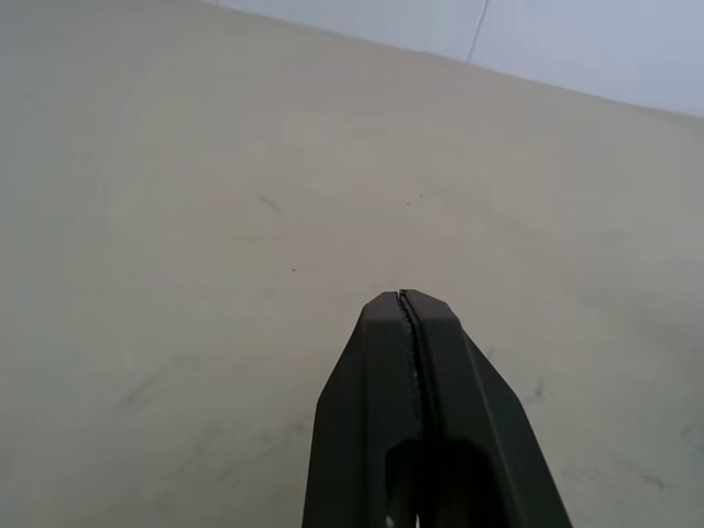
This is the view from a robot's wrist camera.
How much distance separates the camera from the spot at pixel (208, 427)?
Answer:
Looks like 12.7 centimetres.
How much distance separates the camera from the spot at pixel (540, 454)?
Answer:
Looks like 6.0 centimetres.
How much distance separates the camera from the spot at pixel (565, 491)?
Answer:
Looks like 13.3 centimetres.
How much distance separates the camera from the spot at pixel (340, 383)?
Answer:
Looks like 6.7 centimetres.
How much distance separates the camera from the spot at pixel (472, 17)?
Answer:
Looks like 54.0 centimetres.
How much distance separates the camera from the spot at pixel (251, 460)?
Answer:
Looks like 12.0 centimetres.
